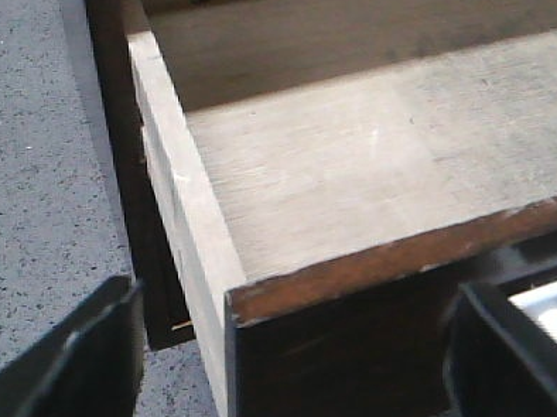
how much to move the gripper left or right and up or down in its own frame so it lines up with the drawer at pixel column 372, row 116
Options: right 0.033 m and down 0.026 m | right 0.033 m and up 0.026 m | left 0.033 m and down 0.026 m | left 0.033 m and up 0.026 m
right 0.033 m and down 0.026 m
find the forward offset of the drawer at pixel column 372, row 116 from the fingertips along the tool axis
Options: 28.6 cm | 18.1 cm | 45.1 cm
18.1 cm
